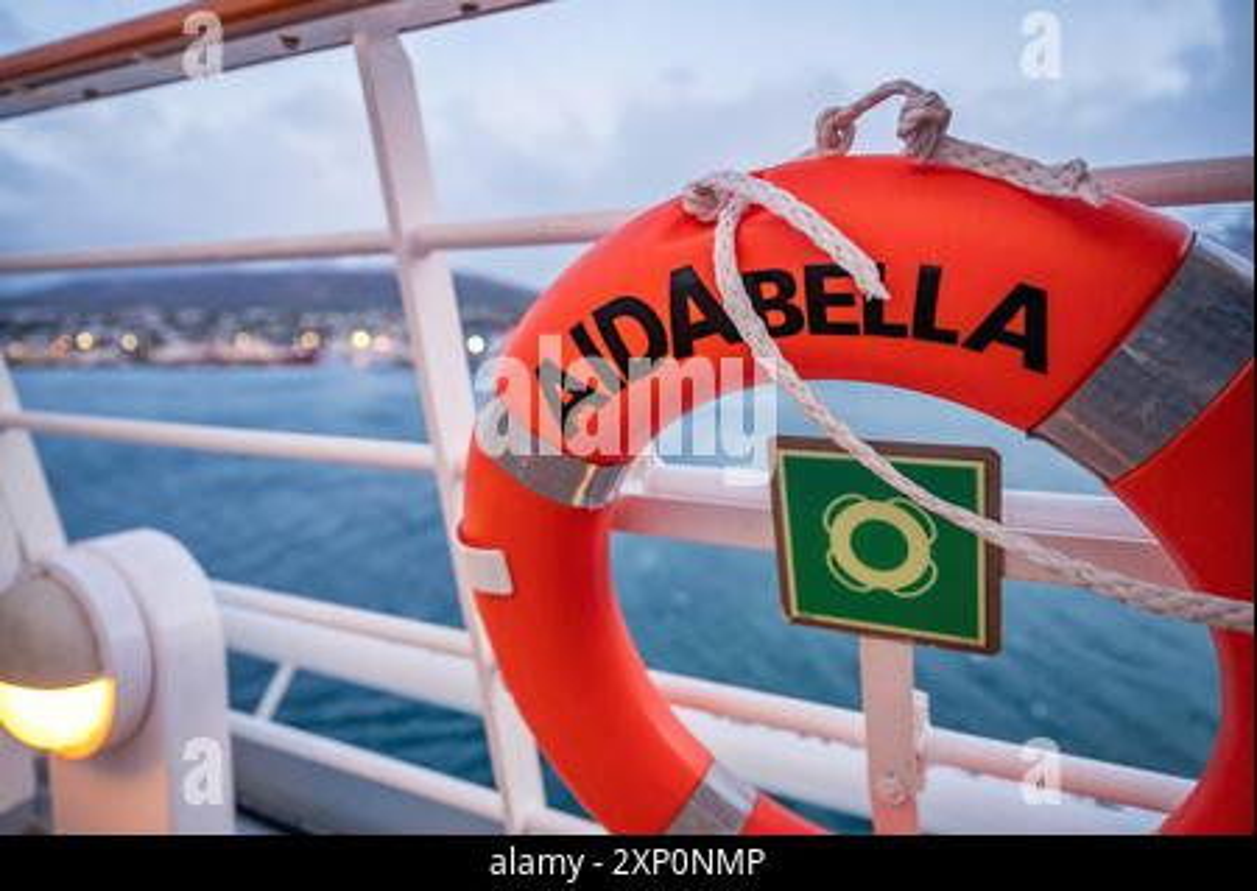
How far away does the vertical railing post seen at 439,378 sit from the point where this was shot? Measure in centimeters. 110.8
Width across the vertical railing post seen at 439,378, please. Measure in centimeters. 5.2
how far away is the vertical railing post seen at 439,378 from the rope loop seen at 951,149
Measure in centimeters. 58.3
i need the depth for the rope loop seen at 951,149
Measure in centimeters. 72.0
